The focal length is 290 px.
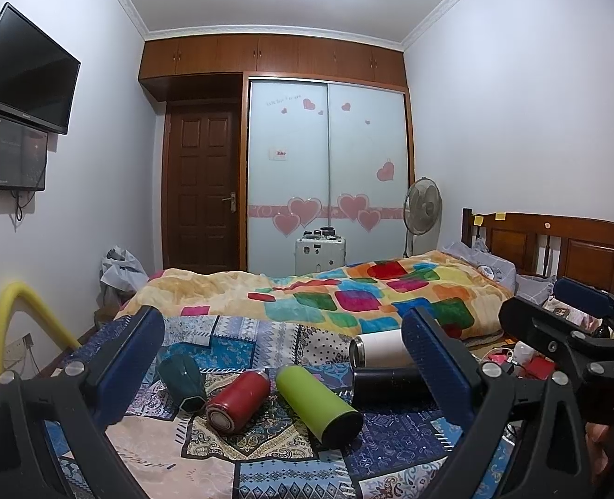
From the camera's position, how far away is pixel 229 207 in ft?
9.342

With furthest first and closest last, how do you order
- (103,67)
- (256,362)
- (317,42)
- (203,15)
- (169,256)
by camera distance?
(169,256) → (317,42) → (203,15) → (103,67) → (256,362)

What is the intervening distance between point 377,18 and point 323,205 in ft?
5.820

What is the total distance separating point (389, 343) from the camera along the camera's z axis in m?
0.503

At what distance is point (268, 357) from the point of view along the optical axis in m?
0.700

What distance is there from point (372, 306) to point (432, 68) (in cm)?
207.4

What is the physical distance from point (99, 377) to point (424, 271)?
1.362m

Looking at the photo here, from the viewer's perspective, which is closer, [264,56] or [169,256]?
[264,56]

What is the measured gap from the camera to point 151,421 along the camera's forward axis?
1.066 feet

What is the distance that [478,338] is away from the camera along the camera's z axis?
91.6 centimetres

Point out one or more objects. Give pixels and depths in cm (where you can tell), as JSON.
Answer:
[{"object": "colourful quilt", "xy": [353, 299], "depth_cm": 103.8}, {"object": "wardrobe", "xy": [329, 173], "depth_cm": 237.1}, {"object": "fan", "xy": [422, 211], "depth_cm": 197.7}, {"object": "patchwork cloth", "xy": [209, 462], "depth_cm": 27.1}, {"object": "yellow tube", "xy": [0, 319]}]

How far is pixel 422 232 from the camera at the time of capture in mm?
2054

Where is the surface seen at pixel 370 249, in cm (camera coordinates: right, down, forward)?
(56.3, 0.6, 249.8)

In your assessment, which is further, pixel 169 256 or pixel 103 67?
pixel 169 256

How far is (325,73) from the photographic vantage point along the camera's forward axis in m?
2.193

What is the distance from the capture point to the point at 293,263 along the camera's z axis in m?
2.426

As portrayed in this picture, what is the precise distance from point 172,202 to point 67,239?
5.335 feet

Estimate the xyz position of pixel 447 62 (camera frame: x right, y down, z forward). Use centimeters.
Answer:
(112.6, -139.9, 165.4)
